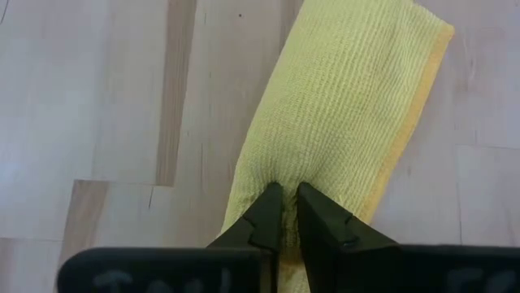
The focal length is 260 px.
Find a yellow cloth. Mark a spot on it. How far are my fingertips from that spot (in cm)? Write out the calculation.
Where the fingertips would meet: pixel (284, 192), depth ≈ 10.9 cm
Yellow cloth: pixel (340, 107), depth ≈ 11.1 cm
Forward = object depth − fingertip depth = 11.1 − 10.9 = 0.2 cm
Right of the fingertips ≈ 2.4 cm
Down from the fingertips ≈ -3.6 cm
Straight-line distance = √(forward² + right² + down²) = √(0.2² + 2.4² + (-3.6)²) = 4.3 cm
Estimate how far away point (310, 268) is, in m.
0.086
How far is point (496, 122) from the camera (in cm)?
12.7
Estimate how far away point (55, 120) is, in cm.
11.4
